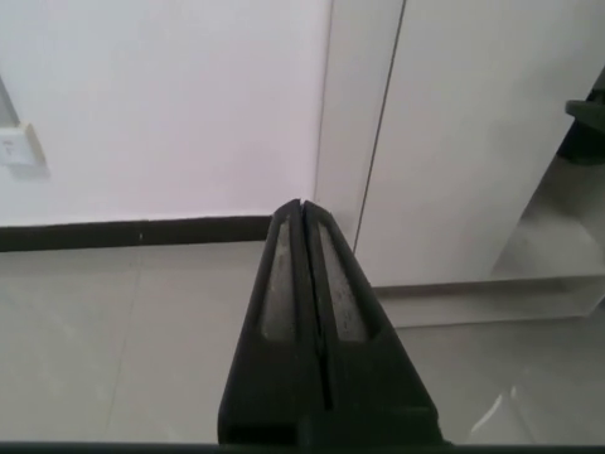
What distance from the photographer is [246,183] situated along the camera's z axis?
0.71 meters

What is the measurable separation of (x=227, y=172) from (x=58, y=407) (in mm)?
434

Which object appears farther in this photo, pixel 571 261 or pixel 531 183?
pixel 571 261

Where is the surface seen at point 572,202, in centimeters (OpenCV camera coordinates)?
(44.5, -4.0, 71.4)

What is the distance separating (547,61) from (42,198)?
2.382ft

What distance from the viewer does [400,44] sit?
1.212 ft

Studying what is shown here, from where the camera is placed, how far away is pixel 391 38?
1.199ft

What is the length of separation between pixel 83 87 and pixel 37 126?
10.0cm

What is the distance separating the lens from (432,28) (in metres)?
0.37

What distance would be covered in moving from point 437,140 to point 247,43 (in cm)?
30.1

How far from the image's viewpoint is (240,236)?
77.2cm

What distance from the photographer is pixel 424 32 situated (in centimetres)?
36.7

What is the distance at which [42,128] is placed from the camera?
23.05 inches

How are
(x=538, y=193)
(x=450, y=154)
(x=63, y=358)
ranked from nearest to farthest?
1. (x=450, y=154)
2. (x=63, y=358)
3. (x=538, y=193)

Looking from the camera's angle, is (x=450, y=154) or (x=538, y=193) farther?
(x=538, y=193)

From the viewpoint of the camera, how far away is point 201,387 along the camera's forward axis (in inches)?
22.90

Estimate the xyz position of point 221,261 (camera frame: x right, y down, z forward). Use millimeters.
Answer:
(-152, 64, 746)

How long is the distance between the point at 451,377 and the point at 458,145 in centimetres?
37.3

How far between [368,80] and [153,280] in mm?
497

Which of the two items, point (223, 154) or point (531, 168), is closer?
point (531, 168)

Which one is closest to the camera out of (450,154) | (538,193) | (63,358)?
(450,154)

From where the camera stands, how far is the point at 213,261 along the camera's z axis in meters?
0.74

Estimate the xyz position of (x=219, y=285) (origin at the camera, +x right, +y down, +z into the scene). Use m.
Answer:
(-0.147, 0.103, 0.711)
